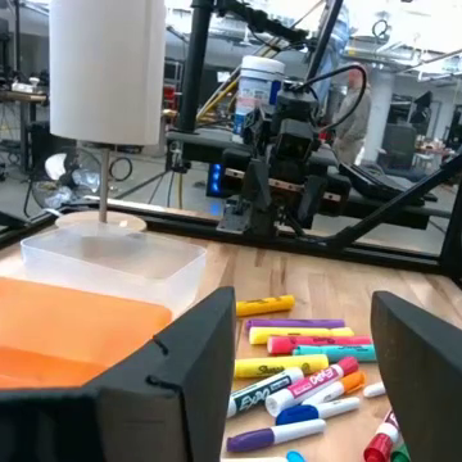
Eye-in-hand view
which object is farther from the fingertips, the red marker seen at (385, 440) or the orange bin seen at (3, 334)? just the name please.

orange bin

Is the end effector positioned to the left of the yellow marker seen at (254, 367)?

No.

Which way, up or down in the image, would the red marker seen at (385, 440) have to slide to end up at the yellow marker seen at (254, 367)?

up

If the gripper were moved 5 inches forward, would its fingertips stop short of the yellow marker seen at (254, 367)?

Yes.

